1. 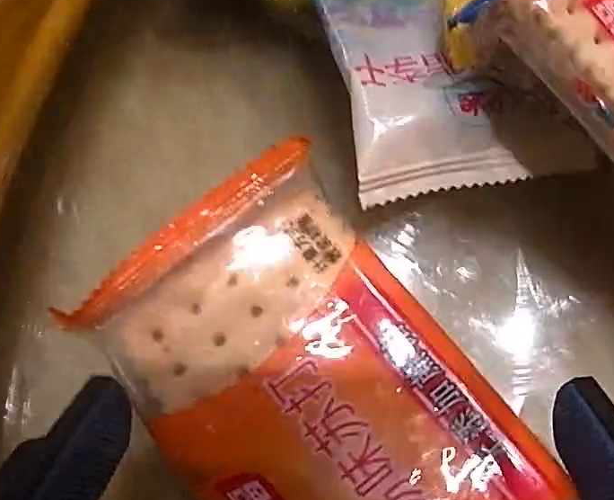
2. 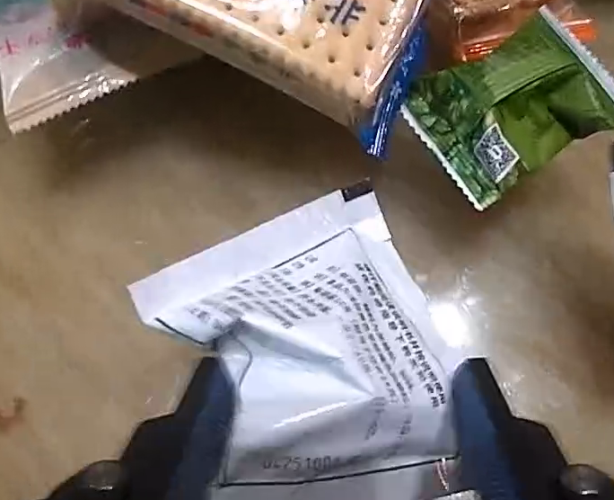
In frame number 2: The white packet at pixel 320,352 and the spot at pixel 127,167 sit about 11.4 centimeters from each other.
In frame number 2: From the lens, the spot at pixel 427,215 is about 18.2 centimeters away.
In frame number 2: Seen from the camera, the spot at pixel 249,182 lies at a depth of 18.9 centimeters.
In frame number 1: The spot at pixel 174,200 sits 17.7 centimeters from the camera.
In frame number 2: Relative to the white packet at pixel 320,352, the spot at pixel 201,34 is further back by 2.5 centimeters.
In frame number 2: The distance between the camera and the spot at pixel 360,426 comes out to 10.9 centimeters.
